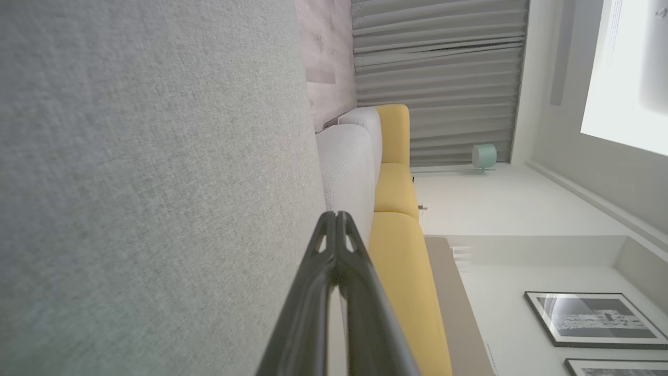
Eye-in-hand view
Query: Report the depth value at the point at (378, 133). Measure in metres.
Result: I'd estimate 2.14 m.
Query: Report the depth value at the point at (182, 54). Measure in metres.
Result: I'd estimate 0.14 m.
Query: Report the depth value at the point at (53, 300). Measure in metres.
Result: I'd estimate 0.09 m.
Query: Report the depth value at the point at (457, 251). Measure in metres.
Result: I'd estimate 1.95 m.
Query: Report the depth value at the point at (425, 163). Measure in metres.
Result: I'd estimate 3.65 m.
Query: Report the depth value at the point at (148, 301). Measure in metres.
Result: I'd estimate 0.12 m.
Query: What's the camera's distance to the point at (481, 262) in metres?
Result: The point at (481, 262) sits about 1.97 m away.
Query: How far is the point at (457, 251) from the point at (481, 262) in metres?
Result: They're about 0.23 m apart.
